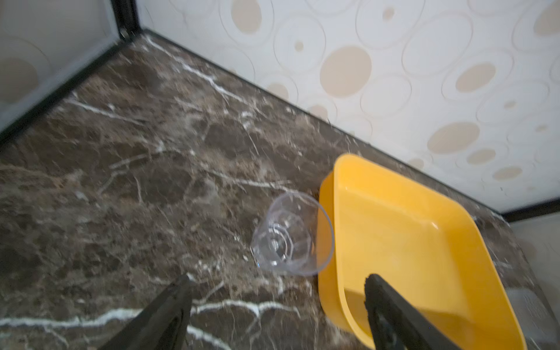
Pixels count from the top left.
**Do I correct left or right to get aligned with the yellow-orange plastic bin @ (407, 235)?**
Right

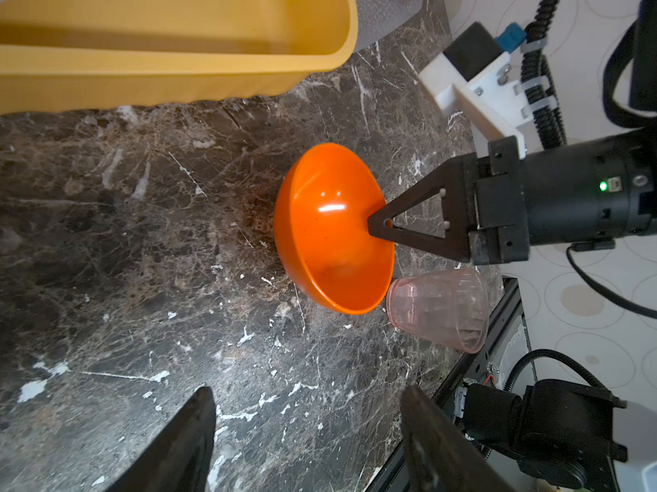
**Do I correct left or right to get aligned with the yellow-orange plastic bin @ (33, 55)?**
Left

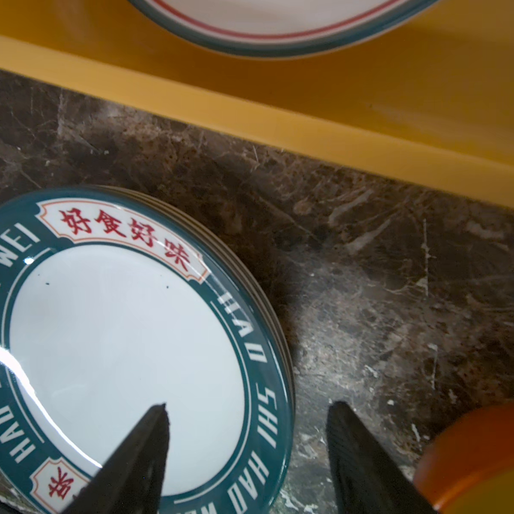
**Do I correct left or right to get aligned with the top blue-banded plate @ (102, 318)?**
Left

